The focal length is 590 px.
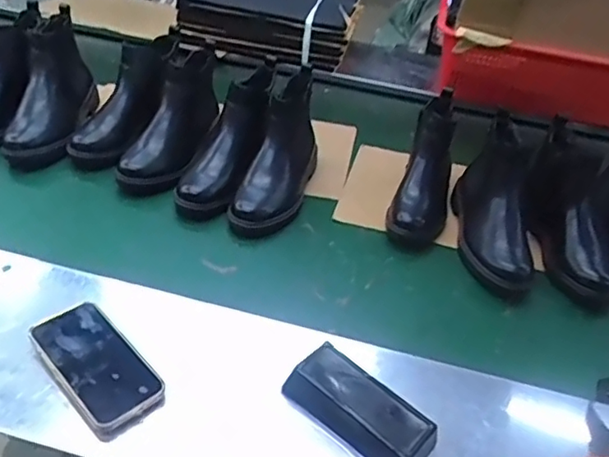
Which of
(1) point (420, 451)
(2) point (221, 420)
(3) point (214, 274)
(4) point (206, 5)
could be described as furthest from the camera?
(4) point (206, 5)

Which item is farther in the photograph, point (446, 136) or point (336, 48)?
point (336, 48)

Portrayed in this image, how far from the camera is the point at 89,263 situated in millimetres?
888

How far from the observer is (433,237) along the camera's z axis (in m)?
0.897

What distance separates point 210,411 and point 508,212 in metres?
0.471

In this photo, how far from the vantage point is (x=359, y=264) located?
835 millimetres

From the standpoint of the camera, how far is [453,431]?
0.628 metres

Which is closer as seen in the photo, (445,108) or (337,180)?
(445,108)

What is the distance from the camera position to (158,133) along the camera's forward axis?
0.931m

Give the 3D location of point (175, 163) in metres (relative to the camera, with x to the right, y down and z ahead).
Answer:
(-0.204, -0.103, 0.940)

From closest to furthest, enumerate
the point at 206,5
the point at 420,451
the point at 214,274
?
the point at 420,451
the point at 214,274
the point at 206,5

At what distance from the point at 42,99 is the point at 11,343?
48.5cm

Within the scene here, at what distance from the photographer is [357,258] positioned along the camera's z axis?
84.3cm

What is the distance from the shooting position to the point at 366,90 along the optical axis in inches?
49.23

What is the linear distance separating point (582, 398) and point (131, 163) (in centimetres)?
69.9

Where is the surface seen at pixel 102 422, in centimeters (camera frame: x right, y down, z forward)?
(-20.2, 19.4, 59.4)

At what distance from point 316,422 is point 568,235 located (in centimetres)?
45.5

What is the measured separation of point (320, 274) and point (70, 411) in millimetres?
356

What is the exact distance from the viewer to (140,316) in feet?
2.369

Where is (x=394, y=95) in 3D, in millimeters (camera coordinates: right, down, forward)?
(183, -272, 1215)

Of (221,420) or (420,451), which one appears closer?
(420,451)

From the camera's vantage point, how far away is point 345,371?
0.630 m

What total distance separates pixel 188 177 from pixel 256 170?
0.105 meters
